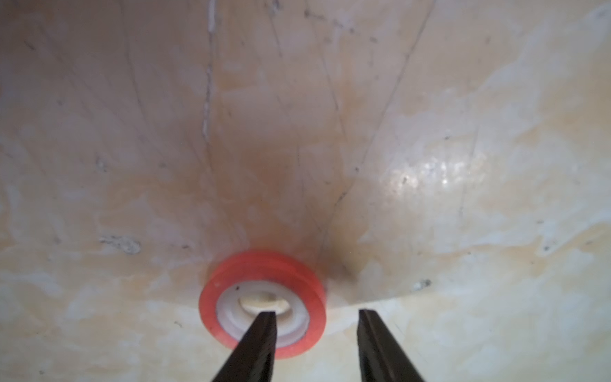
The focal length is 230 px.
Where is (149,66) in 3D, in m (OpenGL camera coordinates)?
(-0.045, 0.034, -0.069)

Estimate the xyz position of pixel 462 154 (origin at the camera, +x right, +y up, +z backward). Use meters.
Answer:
(0.051, 0.011, -0.073)

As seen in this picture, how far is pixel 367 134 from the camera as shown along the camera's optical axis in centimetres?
7.3

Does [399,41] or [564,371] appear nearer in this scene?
[399,41]

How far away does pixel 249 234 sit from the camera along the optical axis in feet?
0.300

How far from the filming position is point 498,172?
75 millimetres

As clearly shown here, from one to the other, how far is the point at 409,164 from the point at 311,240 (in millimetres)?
44

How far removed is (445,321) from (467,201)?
0.194ft

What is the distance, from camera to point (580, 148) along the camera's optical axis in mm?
70

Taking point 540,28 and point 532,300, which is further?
point 532,300

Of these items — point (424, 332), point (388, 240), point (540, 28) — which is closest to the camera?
point (540, 28)

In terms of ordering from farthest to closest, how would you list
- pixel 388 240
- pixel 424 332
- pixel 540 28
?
pixel 424 332 → pixel 388 240 → pixel 540 28

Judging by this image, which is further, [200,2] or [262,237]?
[262,237]

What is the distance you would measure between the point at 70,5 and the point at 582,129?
0.493 ft

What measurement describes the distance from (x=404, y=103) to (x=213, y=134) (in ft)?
0.197

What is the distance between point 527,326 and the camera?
0.103 meters

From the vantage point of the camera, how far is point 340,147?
0.075 meters

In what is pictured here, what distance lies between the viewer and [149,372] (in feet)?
0.444

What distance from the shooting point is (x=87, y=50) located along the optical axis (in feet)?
0.225

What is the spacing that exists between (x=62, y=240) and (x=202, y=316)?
0.063m

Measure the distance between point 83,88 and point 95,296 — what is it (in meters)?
0.089

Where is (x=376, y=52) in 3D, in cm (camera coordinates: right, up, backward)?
(2.0, 3.6, -6.4)

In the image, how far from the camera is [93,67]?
0.070 metres
